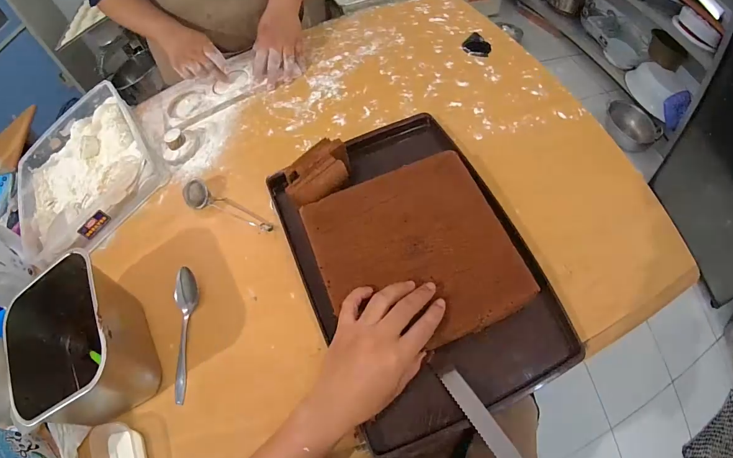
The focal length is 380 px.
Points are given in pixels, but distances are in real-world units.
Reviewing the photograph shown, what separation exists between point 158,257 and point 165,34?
406 mm

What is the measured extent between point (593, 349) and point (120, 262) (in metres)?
0.632

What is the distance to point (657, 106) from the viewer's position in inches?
48.20

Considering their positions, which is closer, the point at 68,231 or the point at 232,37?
the point at 68,231

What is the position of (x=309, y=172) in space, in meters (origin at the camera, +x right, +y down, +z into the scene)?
(-0.064, -0.065, 0.431)

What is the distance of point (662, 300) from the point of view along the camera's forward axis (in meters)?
0.370

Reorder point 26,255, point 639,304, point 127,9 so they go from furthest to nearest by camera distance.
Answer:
point 127,9 → point 26,255 → point 639,304

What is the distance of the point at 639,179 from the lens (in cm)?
43.7

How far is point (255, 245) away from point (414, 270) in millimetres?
209

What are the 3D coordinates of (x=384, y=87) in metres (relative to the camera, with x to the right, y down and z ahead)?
(0.030, -0.223, 0.571)

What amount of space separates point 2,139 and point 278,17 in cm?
105.4

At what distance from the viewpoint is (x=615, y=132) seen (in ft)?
4.176

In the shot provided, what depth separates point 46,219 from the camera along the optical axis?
0.539 m

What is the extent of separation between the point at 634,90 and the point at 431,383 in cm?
165.4

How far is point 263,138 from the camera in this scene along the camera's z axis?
55.3 centimetres

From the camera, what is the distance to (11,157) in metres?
0.728

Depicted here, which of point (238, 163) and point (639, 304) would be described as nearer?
point (639, 304)

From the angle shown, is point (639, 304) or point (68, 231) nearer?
point (639, 304)

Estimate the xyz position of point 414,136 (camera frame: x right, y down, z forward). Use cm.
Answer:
(6.7, -12.9, 51.8)

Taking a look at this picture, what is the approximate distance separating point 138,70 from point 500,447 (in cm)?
194.6

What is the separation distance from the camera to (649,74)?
51.41 inches

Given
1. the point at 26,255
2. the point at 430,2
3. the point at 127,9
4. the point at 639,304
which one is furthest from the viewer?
the point at 430,2

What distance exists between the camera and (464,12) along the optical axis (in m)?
0.666
